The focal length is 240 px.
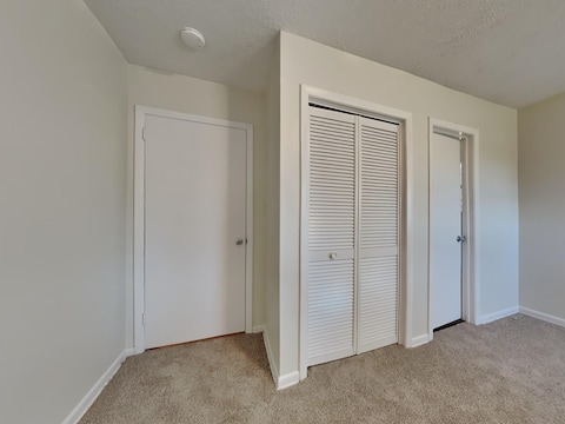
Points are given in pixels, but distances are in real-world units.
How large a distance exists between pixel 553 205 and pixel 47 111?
389 cm

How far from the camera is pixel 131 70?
2013 mm

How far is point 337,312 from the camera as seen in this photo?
1.70m

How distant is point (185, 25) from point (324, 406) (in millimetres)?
2404

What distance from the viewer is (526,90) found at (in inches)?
78.0

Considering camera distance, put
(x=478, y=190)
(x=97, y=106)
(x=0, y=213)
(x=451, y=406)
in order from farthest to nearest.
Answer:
1. (x=478, y=190)
2. (x=97, y=106)
3. (x=451, y=406)
4. (x=0, y=213)

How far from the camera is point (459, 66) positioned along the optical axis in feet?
5.69

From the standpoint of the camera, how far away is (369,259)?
1.78 meters

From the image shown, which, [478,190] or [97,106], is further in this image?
[478,190]

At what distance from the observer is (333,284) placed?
1692 mm

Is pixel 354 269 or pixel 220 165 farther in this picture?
pixel 220 165

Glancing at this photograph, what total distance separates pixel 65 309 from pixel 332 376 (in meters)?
1.56

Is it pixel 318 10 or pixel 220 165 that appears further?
pixel 220 165

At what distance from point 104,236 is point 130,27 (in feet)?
4.34

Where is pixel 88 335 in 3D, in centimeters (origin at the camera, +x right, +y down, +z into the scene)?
(-110, 72, 153)

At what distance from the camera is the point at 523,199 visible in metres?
2.29

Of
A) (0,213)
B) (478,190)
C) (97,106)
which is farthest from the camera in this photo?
(478,190)

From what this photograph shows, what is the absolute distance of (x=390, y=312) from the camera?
1.85 meters

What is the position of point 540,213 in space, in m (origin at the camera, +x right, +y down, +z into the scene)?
(2.69, 0.02, 2.15)

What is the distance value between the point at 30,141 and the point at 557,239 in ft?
12.9

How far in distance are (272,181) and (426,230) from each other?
4.53 feet

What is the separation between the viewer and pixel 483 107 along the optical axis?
218 cm

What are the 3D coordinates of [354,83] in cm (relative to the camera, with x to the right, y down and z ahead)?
(56, -96, 170)
